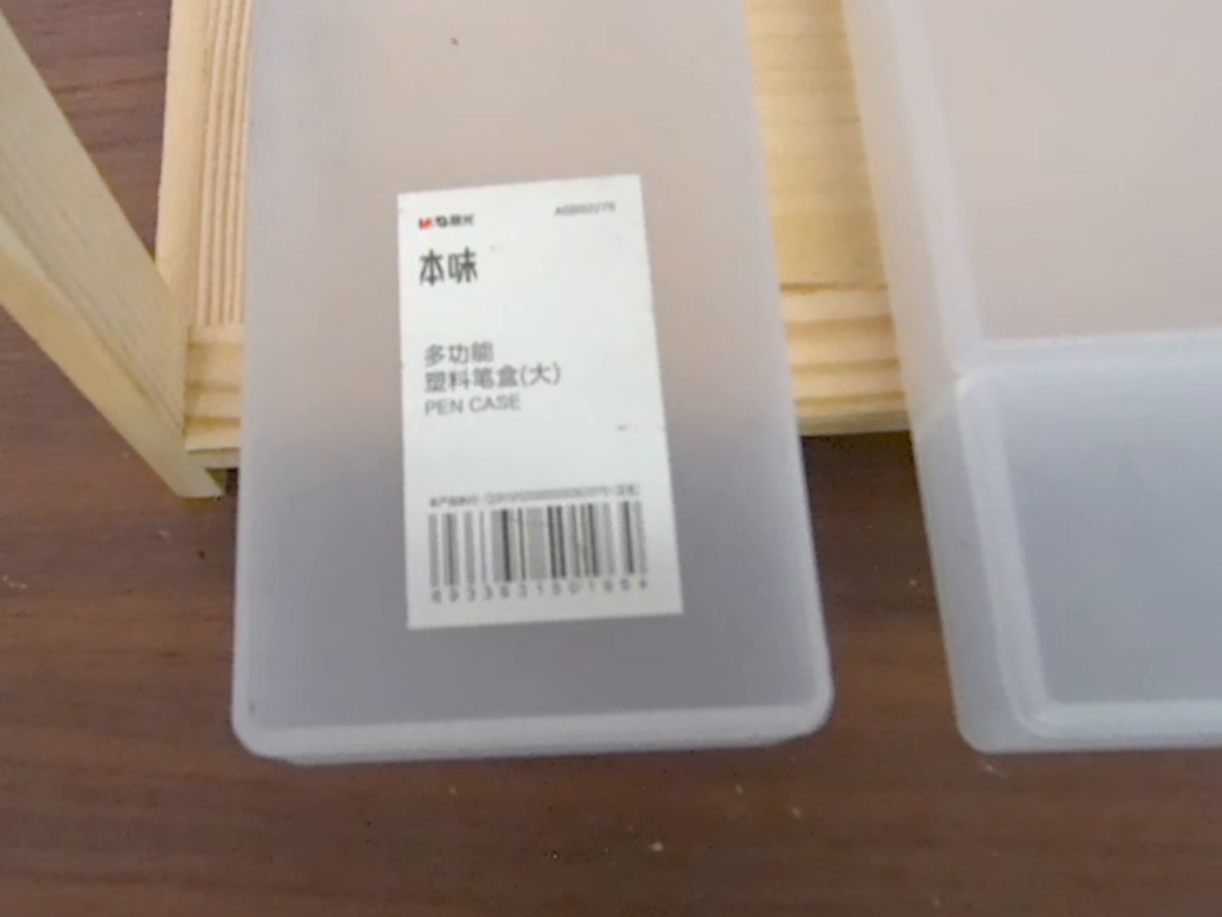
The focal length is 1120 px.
Would the white paper label at [537, 500] make it through a 5cm-wide passage? Return a boolean. True
From the camera, how far is the white paper label at [537, 500]? Its depth is about 13.5cm.
Actual length of the white paper label at [537, 500], please. It's 5.4cm long.
